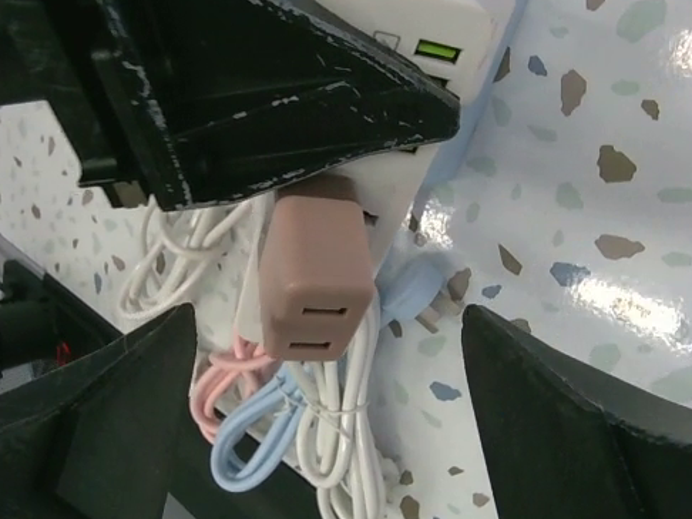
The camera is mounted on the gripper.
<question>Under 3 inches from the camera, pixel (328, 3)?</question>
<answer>No</answer>
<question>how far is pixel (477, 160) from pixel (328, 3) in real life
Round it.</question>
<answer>7 inches</answer>
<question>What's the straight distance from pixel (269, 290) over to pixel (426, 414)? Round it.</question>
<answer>9 inches</answer>
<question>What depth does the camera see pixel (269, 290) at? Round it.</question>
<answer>6 inches</answer>
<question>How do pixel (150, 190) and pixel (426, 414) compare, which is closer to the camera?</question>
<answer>Pixel (150, 190)</answer>
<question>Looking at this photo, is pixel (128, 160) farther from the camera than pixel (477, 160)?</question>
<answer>No</answer>
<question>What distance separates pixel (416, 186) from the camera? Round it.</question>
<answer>7 inches</answer>
